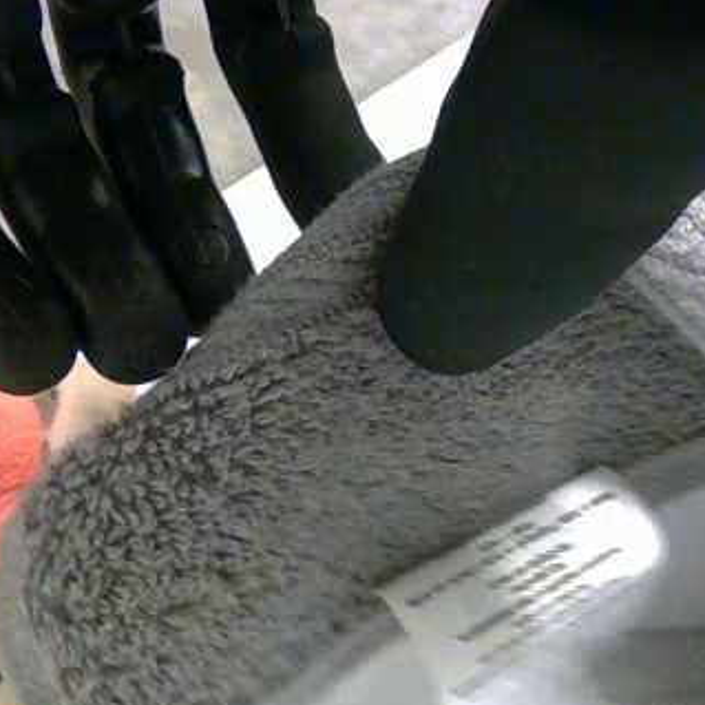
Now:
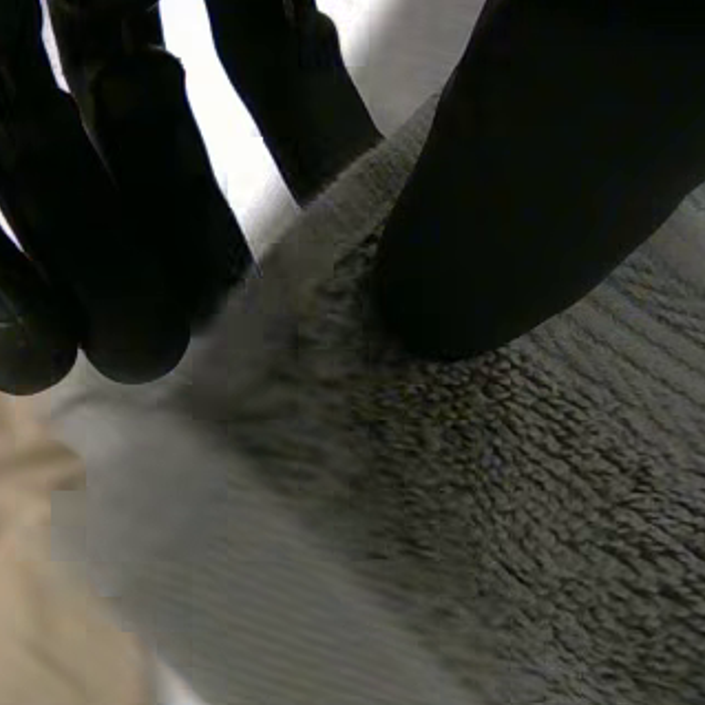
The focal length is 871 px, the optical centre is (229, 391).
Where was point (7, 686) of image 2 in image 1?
out of view
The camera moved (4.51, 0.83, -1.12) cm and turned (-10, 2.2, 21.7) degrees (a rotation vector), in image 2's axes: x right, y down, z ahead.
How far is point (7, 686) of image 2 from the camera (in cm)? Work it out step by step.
In image 1: out of view, so can't triangulate
Estimated depth ~ 23.7 cm
